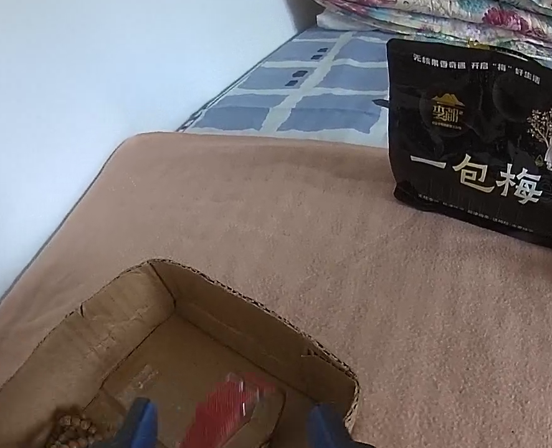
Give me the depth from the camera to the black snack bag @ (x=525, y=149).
About 24.8cm.
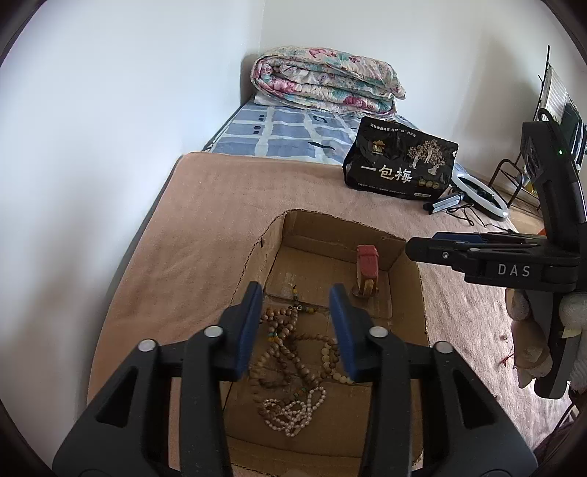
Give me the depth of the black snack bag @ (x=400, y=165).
About 40.2cm.
